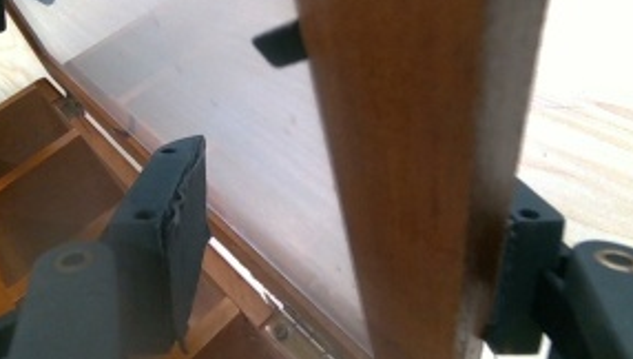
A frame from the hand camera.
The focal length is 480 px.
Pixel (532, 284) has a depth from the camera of 8.6 cm.
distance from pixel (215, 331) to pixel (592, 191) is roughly 16.5 cm
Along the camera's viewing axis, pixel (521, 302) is 8.6 cm out.
